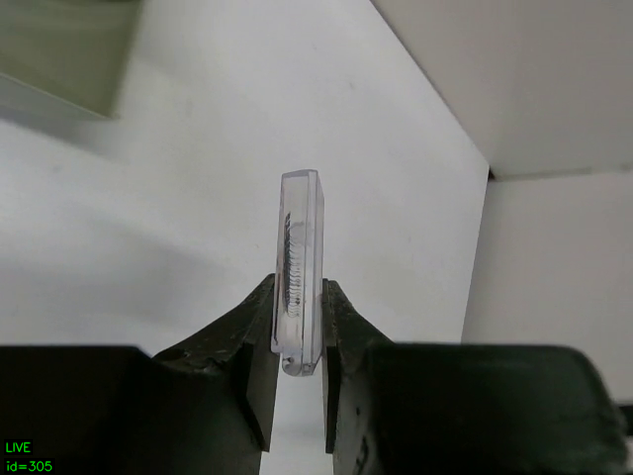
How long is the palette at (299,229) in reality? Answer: around 6.8 centimetres
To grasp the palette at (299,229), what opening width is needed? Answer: Just about 1.5 centimetres.
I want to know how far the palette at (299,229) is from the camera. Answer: I'd estimate 12.9 centimetres.
